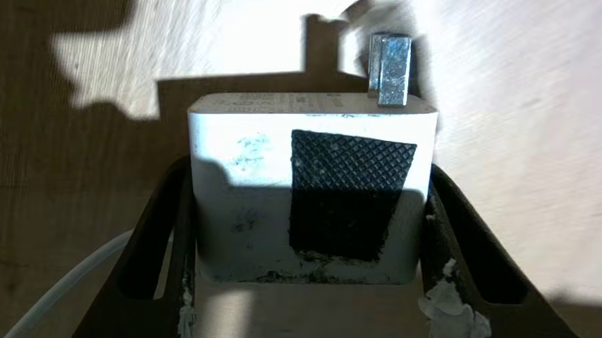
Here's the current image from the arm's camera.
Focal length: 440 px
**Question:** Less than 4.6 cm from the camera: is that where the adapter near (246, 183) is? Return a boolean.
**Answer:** False

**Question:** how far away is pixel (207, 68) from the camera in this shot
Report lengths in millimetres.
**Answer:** 127 mm from the camera.

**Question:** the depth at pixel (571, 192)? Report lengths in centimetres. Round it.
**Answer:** It's roughly 18 cm from the lens.

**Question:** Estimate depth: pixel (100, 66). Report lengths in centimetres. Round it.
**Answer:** Estimated at 12 cm.

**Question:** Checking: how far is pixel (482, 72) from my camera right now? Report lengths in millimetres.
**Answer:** Close to 153 mm.

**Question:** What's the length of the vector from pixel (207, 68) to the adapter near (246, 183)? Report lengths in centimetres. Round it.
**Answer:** It's about 4 cm.

